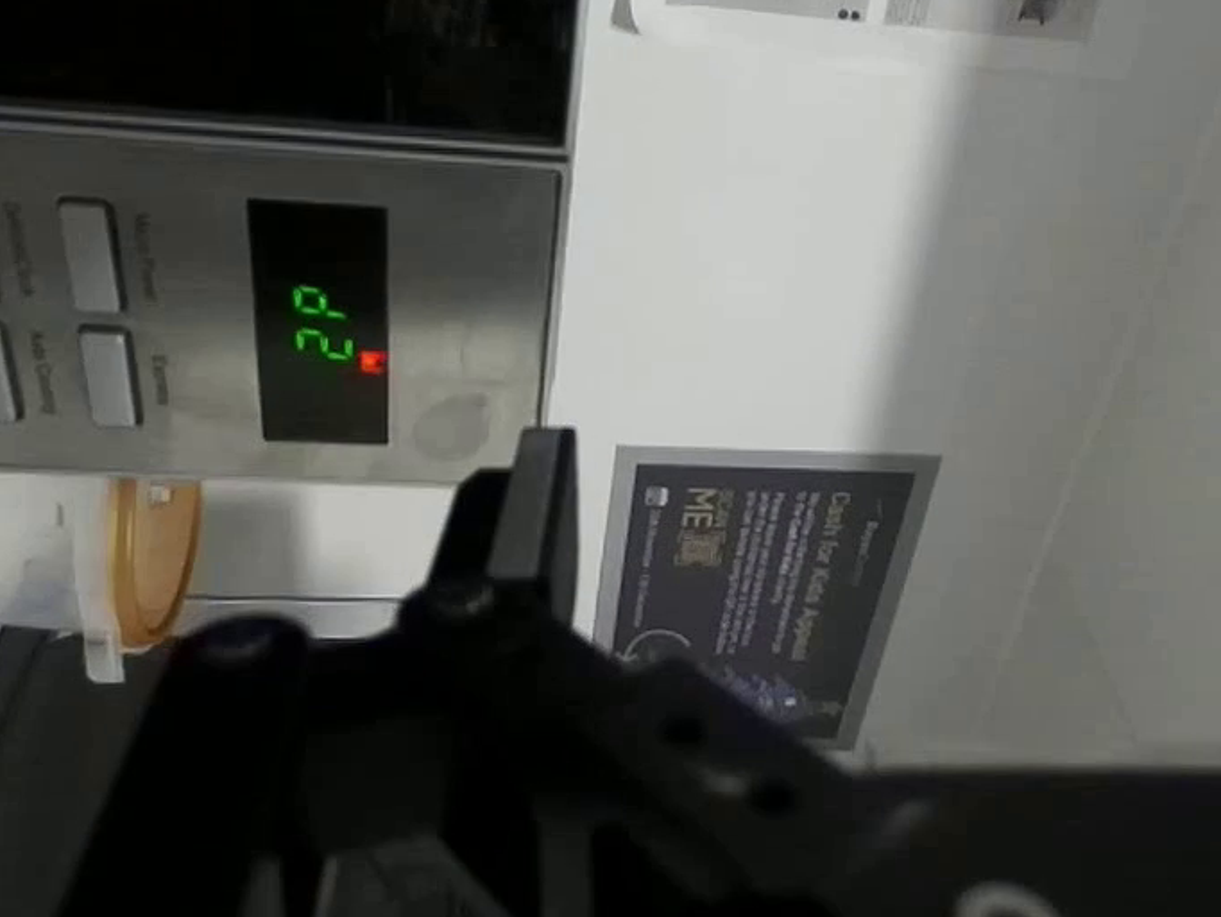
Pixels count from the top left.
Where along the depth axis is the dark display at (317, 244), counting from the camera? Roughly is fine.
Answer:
24 centimeters
